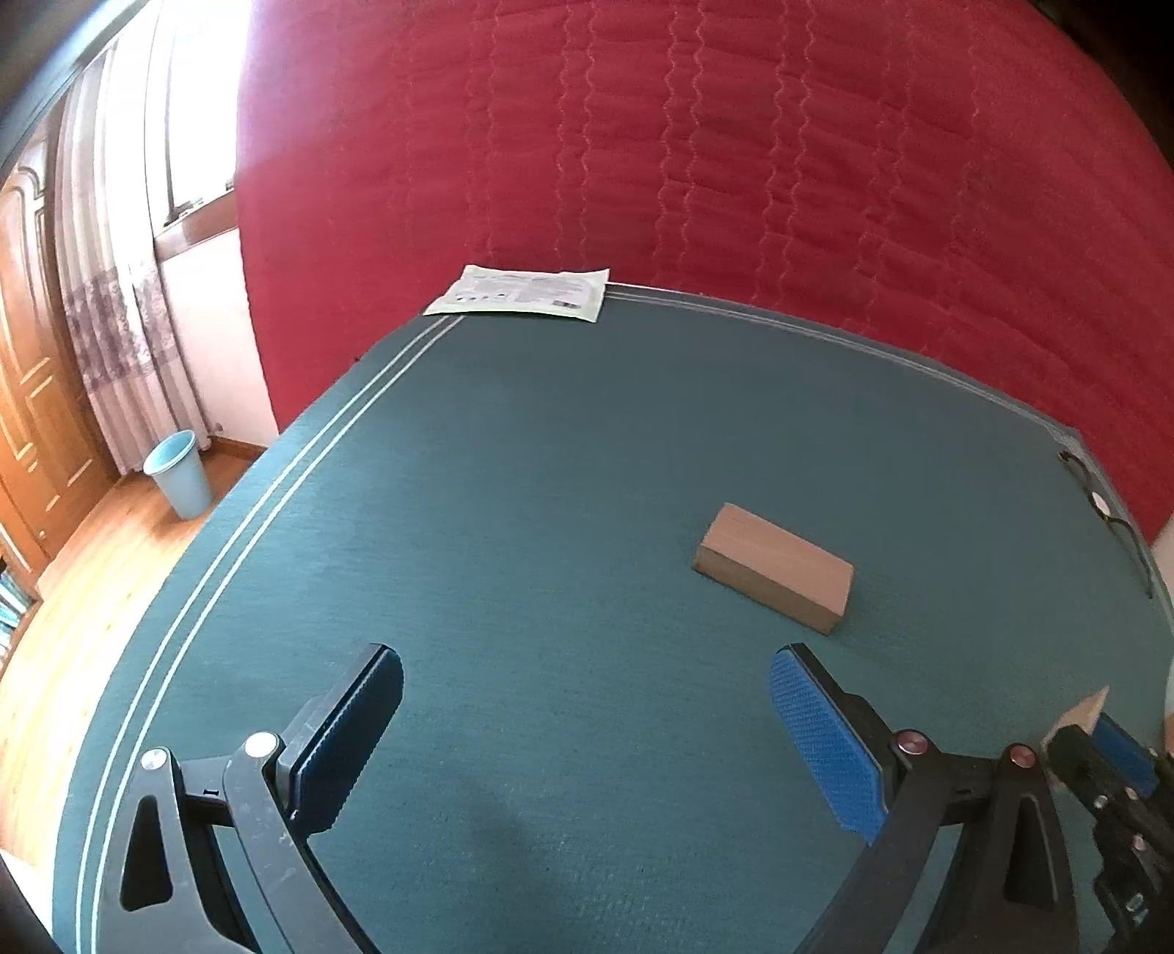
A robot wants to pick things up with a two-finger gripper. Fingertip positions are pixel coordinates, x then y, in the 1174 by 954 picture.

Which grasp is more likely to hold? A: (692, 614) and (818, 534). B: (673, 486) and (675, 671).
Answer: A

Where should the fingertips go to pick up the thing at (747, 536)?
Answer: [[677, 532], [861, 608]]

